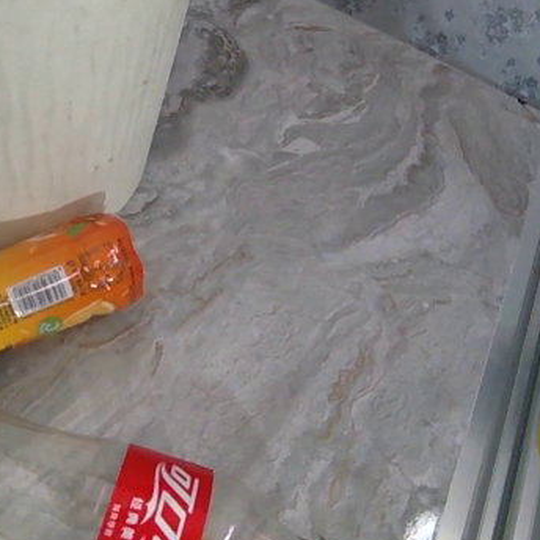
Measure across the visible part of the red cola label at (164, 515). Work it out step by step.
Actual size ~ 4.5 cm
Edge pixels: (110, 502), (206, 526)
Size in pixels = sqrt((206 - 110)**2 + (526 - 502)**2) = 99 px
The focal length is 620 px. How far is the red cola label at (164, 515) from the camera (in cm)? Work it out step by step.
Depth = focal length * actual size / size in pixels = 620 * 4.5 / 99 = 28.2 cm
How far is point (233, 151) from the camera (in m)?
0.524
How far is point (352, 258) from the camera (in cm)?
47.6
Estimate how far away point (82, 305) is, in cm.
35.7
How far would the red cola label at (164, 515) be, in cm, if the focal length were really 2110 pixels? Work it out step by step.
Depth = focal length * actual size / size in pixels = 2110 * 4.5 / 99 = 95.9 cm
